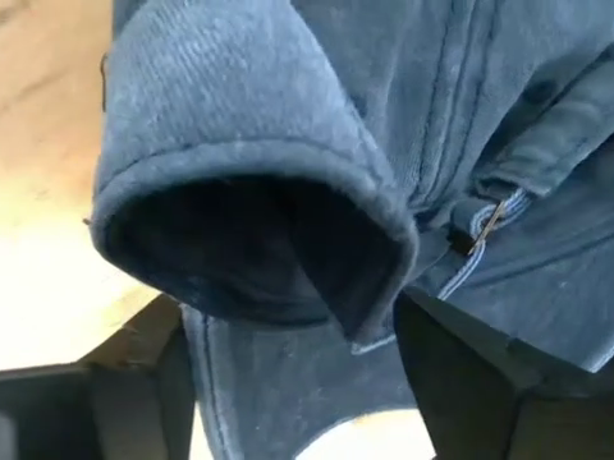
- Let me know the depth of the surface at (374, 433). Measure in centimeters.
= 22.7
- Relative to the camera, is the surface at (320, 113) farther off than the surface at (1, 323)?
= no
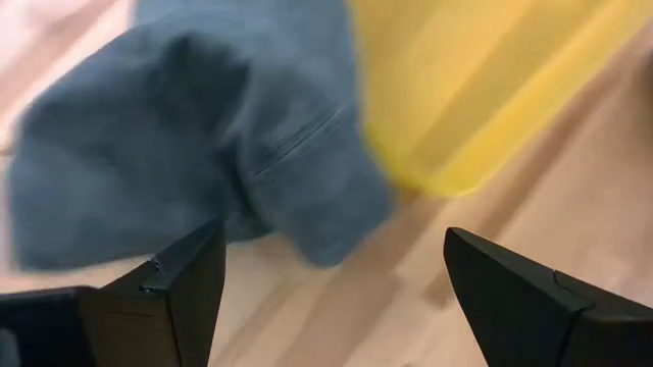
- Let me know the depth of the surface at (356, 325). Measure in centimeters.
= 22.5
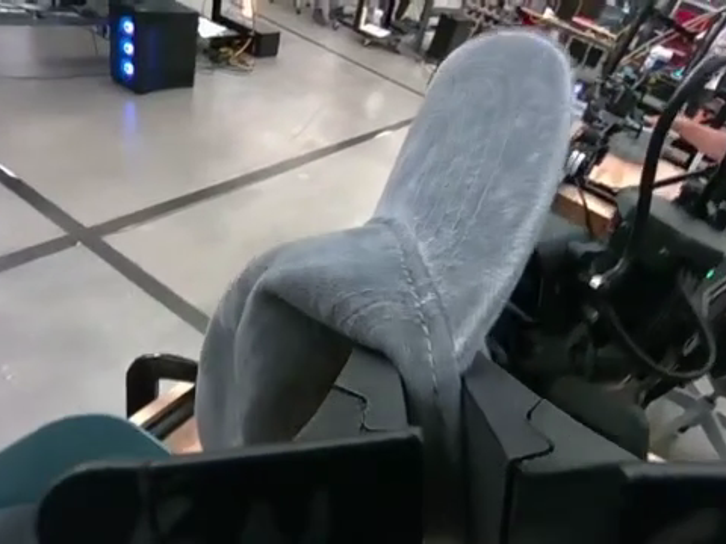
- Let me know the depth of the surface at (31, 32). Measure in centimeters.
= 319.1
